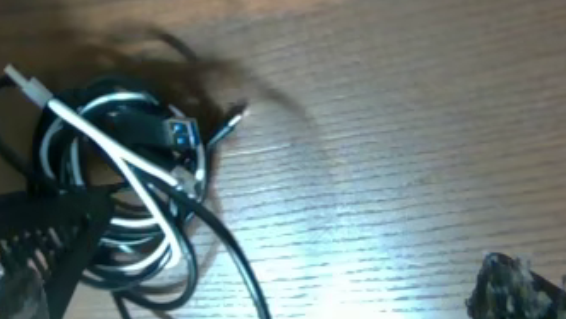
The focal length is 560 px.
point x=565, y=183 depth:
23 cm.
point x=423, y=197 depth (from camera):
25 cm.
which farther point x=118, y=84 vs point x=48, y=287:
Point x=118, y=84.
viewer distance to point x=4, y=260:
21 cm.
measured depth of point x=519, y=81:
23 cm.
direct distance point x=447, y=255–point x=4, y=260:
18 cm.
